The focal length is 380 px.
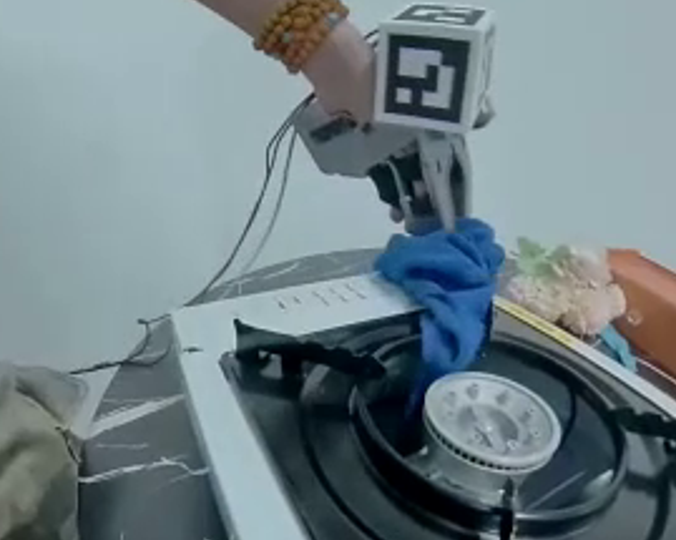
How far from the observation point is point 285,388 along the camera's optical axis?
0.180 m

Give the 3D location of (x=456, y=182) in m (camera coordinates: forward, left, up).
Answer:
(0.344, -0.103, 0.079)

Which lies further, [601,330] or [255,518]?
[601,330]

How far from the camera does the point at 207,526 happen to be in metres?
0.178

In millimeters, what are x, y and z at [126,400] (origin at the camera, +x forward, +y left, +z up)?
(283, 184, -106)

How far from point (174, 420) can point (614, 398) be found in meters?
0.304

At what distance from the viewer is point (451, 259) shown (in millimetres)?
289

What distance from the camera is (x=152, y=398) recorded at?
28.9 cm

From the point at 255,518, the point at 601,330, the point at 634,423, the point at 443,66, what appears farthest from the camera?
the point at 601,330

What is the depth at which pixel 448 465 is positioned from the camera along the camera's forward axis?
14.5 cm

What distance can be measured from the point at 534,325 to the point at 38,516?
34.8 centimetres

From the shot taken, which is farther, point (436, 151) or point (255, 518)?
point (436, 151)

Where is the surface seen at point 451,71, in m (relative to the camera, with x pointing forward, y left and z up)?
(0.237, -0.070, 0.125)

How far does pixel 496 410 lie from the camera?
0.577 feet

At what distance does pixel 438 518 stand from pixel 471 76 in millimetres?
242

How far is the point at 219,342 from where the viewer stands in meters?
0.177

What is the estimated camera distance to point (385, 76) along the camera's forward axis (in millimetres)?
254

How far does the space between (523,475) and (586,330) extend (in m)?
0.363

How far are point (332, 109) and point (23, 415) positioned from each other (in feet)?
0.997

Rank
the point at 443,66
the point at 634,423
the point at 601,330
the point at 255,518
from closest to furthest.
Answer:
1. the point at 255,518
2. the point at 634,423
3. the point at 443,66
4. the point at 601,330

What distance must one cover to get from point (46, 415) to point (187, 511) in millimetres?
112

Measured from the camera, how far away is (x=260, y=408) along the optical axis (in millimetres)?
140

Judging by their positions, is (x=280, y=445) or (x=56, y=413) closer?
(x=280, y=445)
